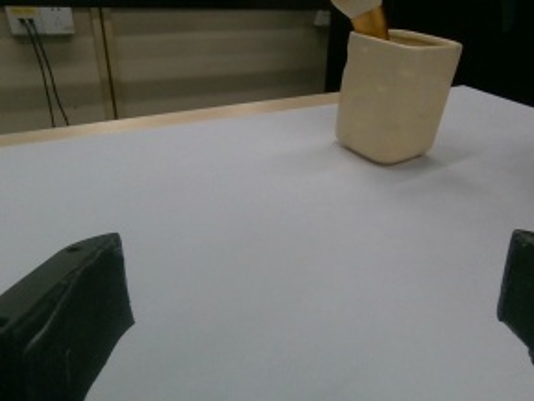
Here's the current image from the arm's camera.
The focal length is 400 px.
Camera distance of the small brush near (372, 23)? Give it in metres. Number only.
0.349
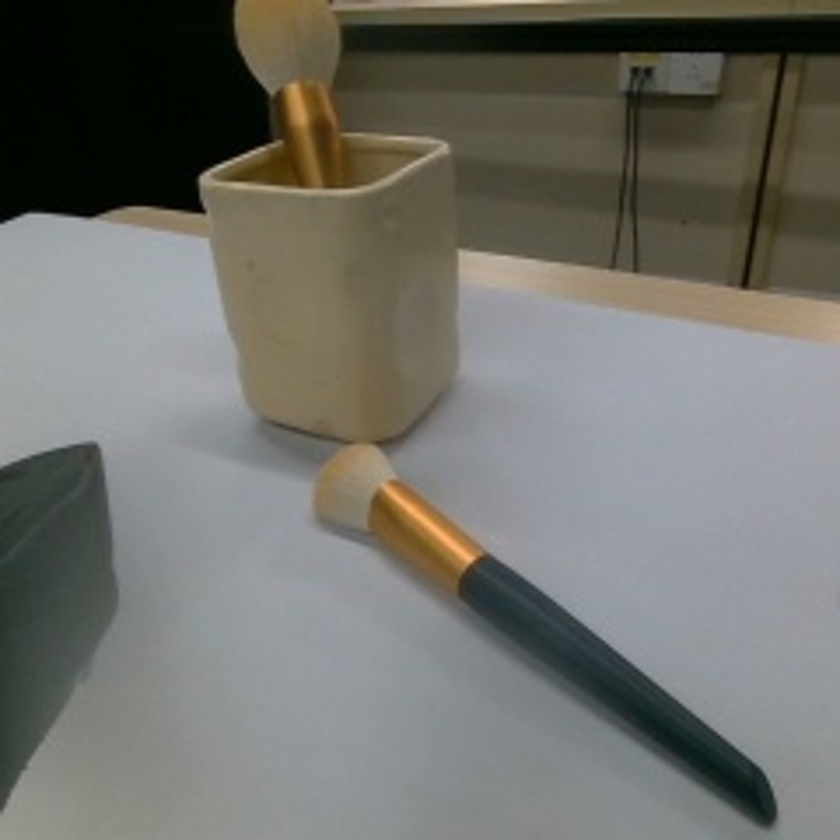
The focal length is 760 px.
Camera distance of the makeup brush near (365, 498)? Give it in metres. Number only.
0.264
